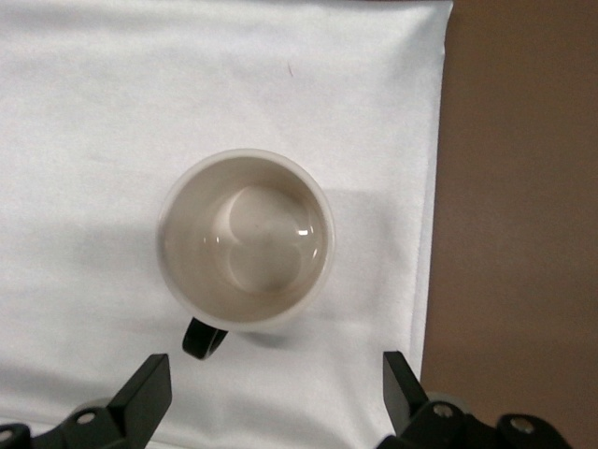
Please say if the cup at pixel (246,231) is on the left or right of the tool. It's left for the cup at pixel (246,231).
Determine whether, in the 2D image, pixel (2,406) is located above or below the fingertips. Pixel (2,406) appears below the fingertips in the 2D image.
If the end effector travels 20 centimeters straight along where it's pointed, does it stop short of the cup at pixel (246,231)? No.
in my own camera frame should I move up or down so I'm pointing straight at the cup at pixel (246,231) Up, in the camera frame.
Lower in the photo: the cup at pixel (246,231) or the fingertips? The fingertips are lower in the photo.
